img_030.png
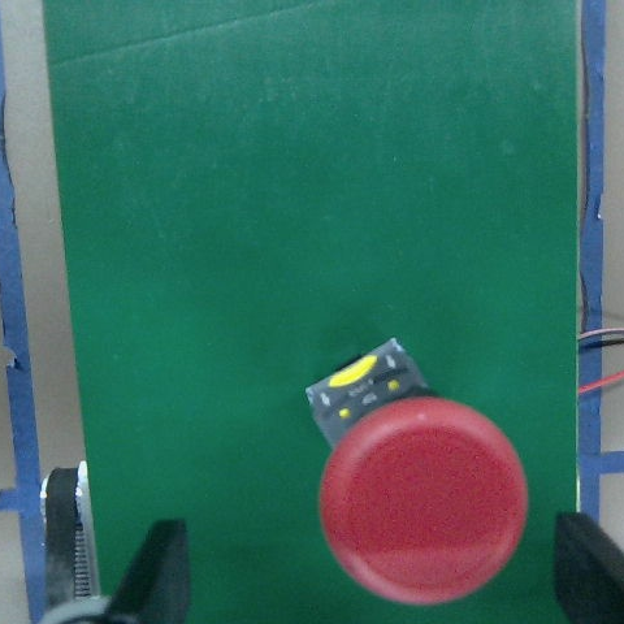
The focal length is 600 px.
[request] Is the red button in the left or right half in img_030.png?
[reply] Right.
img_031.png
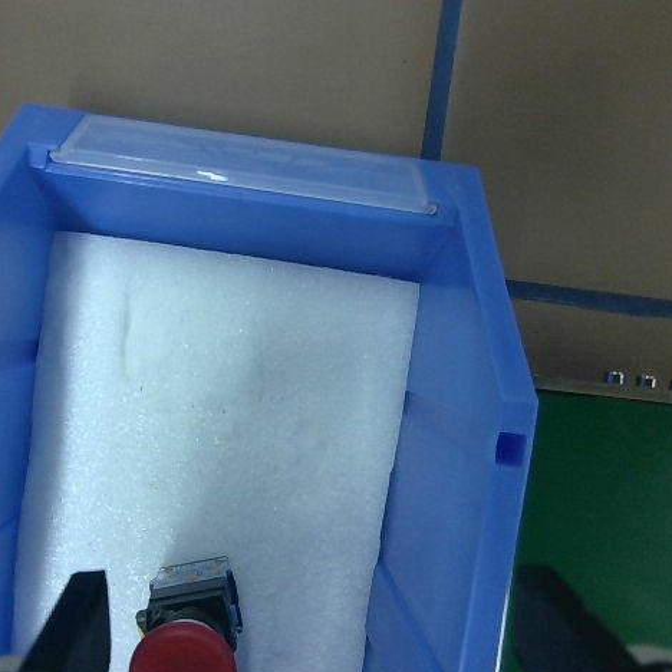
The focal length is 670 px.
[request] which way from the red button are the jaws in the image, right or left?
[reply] Right.
